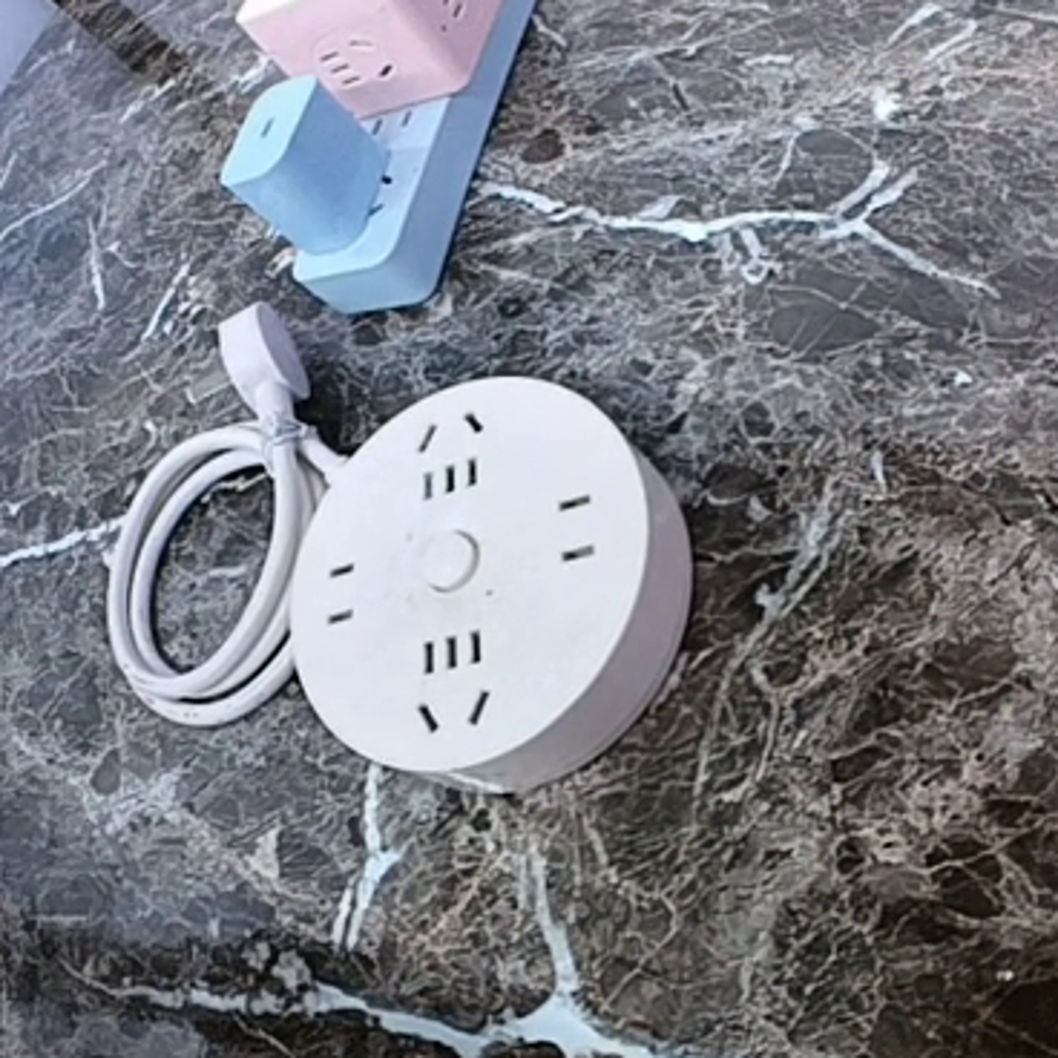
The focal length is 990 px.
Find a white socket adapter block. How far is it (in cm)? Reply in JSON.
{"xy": [493, 590], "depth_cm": 22.3}
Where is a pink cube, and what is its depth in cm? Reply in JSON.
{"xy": [389, 44], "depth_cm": 26.3}
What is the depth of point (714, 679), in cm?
22.7
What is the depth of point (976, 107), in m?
0.24
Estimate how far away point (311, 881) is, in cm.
26.0
